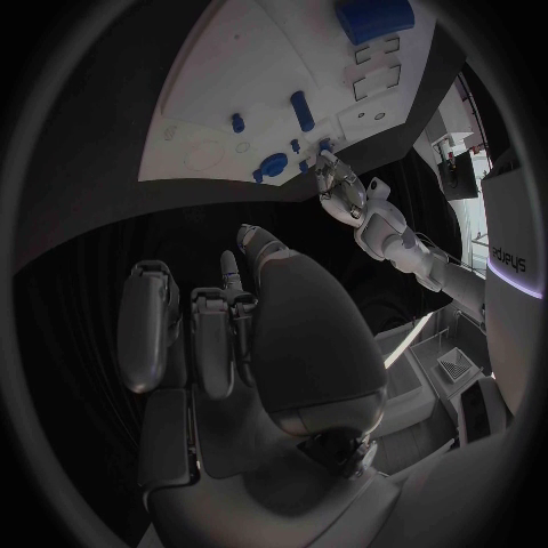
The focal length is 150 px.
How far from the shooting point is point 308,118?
0.128m

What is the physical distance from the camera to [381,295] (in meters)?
1.019

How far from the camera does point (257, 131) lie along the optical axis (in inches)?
6.84

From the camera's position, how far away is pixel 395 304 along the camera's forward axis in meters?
1.035

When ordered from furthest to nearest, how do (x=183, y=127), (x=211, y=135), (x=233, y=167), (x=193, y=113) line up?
(x=233, y=167) > (x=211, y=135) > (x=183, y=127) > (x=193, y=113)

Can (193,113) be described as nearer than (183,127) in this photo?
Yes

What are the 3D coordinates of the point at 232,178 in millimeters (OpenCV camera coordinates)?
(-82, -161, 296)

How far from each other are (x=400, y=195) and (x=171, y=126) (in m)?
1.492

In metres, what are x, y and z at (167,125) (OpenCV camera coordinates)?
(-0.109, -0.125, 0.109)

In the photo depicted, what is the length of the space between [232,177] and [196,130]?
0.156 metres

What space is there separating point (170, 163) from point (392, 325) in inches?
63.81

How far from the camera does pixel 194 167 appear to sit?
20.2 cm

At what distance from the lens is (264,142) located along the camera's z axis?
219 millimetres

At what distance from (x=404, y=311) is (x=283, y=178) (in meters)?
1.416

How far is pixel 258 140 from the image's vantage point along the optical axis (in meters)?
0.210

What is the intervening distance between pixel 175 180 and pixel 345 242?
101.9 cm

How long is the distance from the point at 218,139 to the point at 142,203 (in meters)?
0.173

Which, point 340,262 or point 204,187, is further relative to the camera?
point 340,262

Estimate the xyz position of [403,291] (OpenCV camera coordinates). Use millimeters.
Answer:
(1126, 125, 1008)

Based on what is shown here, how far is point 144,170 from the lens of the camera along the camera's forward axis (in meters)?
0.146

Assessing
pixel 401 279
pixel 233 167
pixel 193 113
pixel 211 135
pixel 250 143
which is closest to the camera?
pixel 193 113

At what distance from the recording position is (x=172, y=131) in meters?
0.122

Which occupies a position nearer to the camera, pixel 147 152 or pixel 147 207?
pixel 147 152
